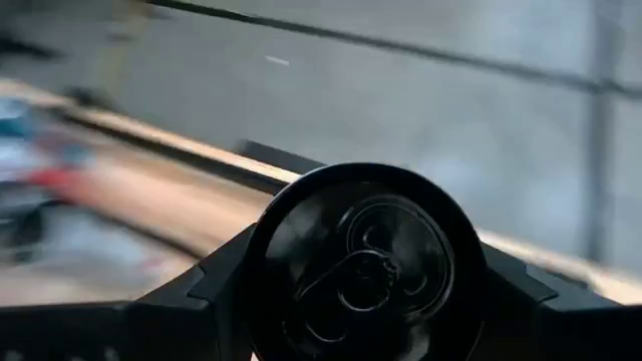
the can at (366,266)/the point at (442,87) farther from lens: point at (442,87)
Distance (the point at (589,256), the can at (366,266)) (feet): 5.0
the point at (520,233) distance to camera (feet): 4.1
